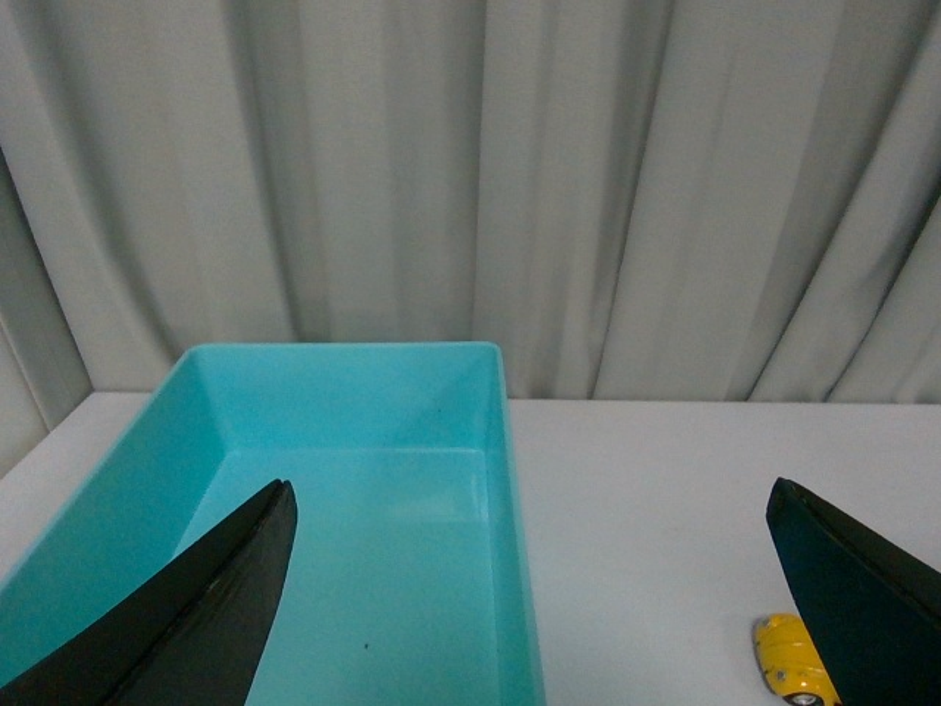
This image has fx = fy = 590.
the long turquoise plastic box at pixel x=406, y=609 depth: 36.7 centimetres
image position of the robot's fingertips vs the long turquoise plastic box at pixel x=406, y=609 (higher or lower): Higher
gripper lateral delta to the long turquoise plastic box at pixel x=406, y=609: Left 4.8 centimetres
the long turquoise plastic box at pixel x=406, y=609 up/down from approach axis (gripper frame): Down 24.9 centimetres
